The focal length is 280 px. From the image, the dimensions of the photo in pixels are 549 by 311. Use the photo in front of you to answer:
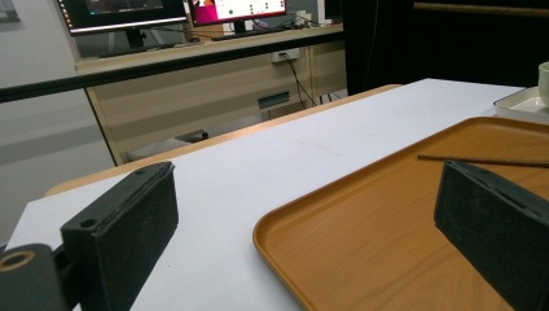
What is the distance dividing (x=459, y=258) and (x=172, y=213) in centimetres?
19.8

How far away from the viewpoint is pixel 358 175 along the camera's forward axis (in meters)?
0.295

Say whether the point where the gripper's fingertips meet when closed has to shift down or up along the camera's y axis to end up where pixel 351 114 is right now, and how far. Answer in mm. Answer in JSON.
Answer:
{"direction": "up", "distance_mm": 80}

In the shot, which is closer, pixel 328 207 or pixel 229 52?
pixel 328 207

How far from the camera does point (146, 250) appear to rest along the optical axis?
7.5cm

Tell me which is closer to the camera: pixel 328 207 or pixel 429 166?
pixel 328 207

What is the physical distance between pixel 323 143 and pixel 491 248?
0.341 metres

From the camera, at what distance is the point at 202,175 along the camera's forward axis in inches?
14.29

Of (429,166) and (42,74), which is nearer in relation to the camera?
(429,166)

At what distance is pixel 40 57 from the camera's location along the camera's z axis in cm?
105.7

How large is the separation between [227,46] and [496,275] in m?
1.351

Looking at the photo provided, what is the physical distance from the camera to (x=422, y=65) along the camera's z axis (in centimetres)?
127.3

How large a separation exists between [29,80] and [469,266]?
142.4 cm

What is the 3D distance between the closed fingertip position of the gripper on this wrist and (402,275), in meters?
0.129

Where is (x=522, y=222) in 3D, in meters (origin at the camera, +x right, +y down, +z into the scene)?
(0.056, 0.015, 0.063)

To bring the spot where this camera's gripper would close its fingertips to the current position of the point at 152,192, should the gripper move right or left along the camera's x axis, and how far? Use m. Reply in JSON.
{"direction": "left", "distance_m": 0.044}

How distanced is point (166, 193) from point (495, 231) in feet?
0.296

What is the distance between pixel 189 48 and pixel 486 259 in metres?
1.399

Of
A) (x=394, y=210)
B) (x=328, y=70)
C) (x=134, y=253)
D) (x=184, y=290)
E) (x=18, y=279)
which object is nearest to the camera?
(x=18, y=279)

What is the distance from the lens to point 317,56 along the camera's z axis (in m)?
1.673

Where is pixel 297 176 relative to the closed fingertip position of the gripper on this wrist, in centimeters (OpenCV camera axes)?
(1.6, 1.9, 21.7)

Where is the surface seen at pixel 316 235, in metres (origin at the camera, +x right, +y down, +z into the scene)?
(0.035, 0.067, 0.232)

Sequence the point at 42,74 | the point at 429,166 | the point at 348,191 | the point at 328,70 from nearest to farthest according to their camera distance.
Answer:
the point at 348,191
the point at 429,166
the point at 42,74
the point at 328,70

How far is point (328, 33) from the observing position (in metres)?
1.359

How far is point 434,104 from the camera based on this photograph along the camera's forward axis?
1.661 ft

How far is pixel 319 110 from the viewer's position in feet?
2.013

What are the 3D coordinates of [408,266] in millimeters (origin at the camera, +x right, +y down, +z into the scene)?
(93, 77, 192)
